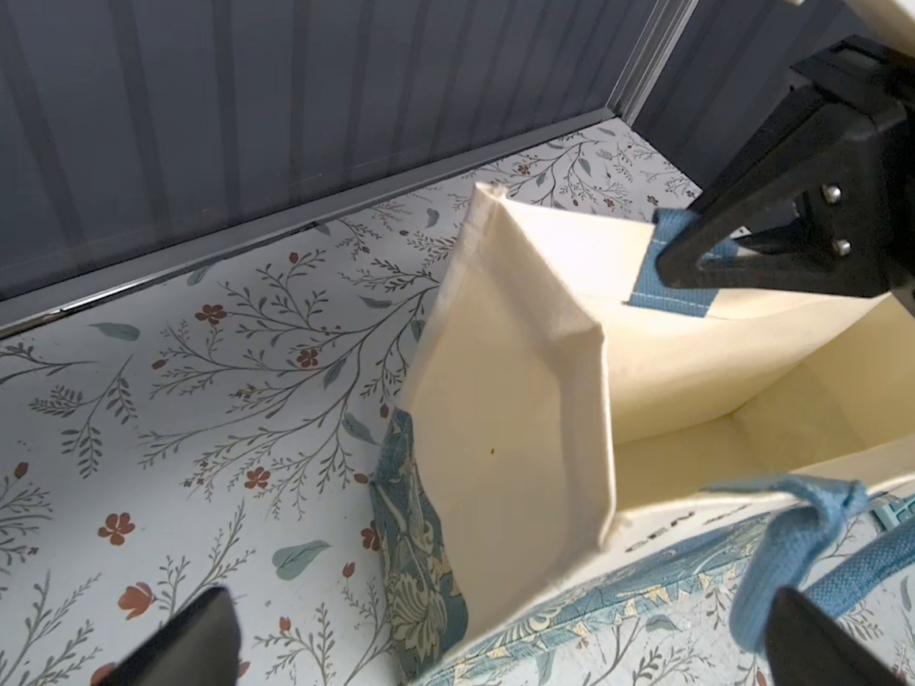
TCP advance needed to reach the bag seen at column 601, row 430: 4.5 cm
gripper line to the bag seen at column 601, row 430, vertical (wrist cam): up by 0.2 cm
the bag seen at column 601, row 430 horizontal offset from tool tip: right by 2.6 cm
